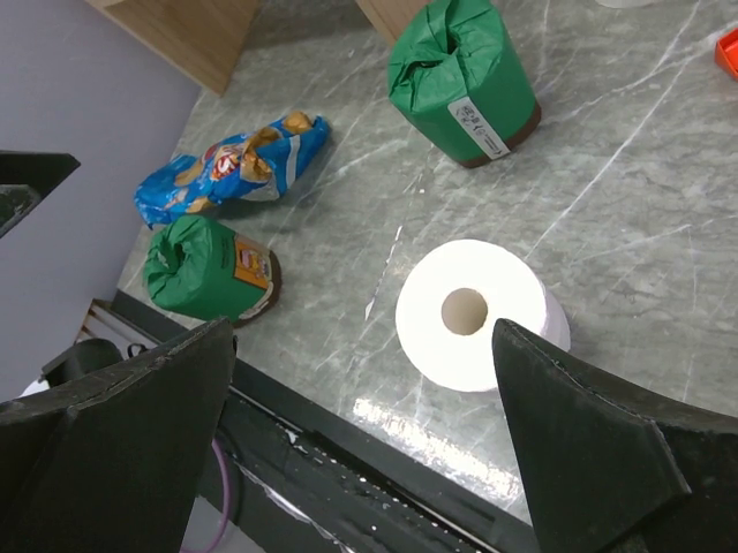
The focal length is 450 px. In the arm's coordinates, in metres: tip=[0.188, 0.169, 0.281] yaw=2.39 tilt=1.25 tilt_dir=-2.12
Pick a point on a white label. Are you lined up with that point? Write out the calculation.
White label: pixel (465, 112)
Where the gripper would land if it went straight down: (550, 388)
Error right in the image ≈ -0.023 m
Error up in the image ≈ 0.219 m
Image right, in the arm's axes = (cos(yaw), sin(yaw)) = (cos(2.39), sin(2.39)) = (-0.731, 0.683)
Image up, in the arm's axes = (-sin(yaw), cos(yaw)) = (-0.683, -0.731)
Move = error right × image right + error up × image up = -0.023 × (-0.731, 0.683) + 0.219 × (-0.683, -0.731) = (-0.133, -0.176) m
Target = tip + move = (0.188, 0.169) + (-0.133, -0.176) = (0.055, -0.007) m
Distance to move = √((-0.133)² + (-0.176)²) = 0.221 m
Lined up (within 0.02 m)? 0.221 ≥ 0.02, so no
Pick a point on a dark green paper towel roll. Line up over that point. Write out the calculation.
Dark green paper towel roll: pixel (459, 85)
Where the gripper would land if it went straight down: (550, 388)
Error right in the image ≈ -0.019 m
Error up in the image ≈ 0.230 m
Image right, in the arm's axes = (cos(yaw), sin(yaw)) = (cos(2.39), sin(2.39)) = (-0.731, 0.683)
Image up, in the arm's axes = (-sin(yaw), cos(yaw)) = (-0.683, -0.731)
Move = error right × image right + error up × image up = -0.019 × (-0.731, 0.683) + 0.230 × (-0.683, -0.731) = (-0.143, -0.181) m
Target = tip + move = (0.188, 0.169) + (-0.143, -0.181) = (0.045, -0.012) m
Distance to move = √((-0.143)² + (-0.181)²) = 0.231 m
Lined up before moving (within 0.02 m)? 0.231 ≥ 0.02, so no
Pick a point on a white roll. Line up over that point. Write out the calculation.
White roll: pixel (469, 282)
Where the gripper would land if it went straight down: (550, 388)
Error right in the image ≈ -0.027 m
Error up in the image ≈ 0.068 m
Image right, in the arm's axes = (cos(yaw), sin(yaw)) = (cos(2.39), sin(2.39)) = (-0.731, 0.683)
Image up, in the arm's axes = (-sin(yaw), cos(yaw)) = (-0.683, -0.731)
Move = error right × image right + error up × image up = -0.027 × (-0.731, 0.683) + 0.068 × (-0.683, -0.731) = (-0.027, -0.068) m
Target = tip + move = (0.188, 0.169) + (-0.027, -0.068) = (0.161, 0.101) m
Distance to move = √((-0.027)² + (-0.068)²) = 0.073 m
Lined up before moving (within 0.02 m)? 0.073 ≥ 0.02, so no
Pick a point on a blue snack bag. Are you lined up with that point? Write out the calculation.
Blue snack bag: pixel (251, 166)
Where the gripper would land if it went straight down: (550, 388)
Error right in the image ≈ -0.258 m
Error up in the image ≈ 0.234 m
Image right, in the arm's axes = (cos(yaw), sin(yaw)) = (cos(2.39), sin(2.39)) = (-0.731, 0.683)
Image up, in the arm's axes = (-sin(yaw), cos(yaw)) = (-0.683, -0.731)
Move = error right × image right + error up × image up = -0.258 × (-0.731, 0.683) + 0.234 × (-0.683, -0.731) = (0.029, -0.347) m
Target = tip + move = (0.188, 0.169) + (0.029, -0.347) = (0.217, -0.178) m
Distance to move = √(0.029² + (-0.347)²) = 0.348 m
Lined up (within 0.02 m)? 0.348 ≥ 0.02, so no
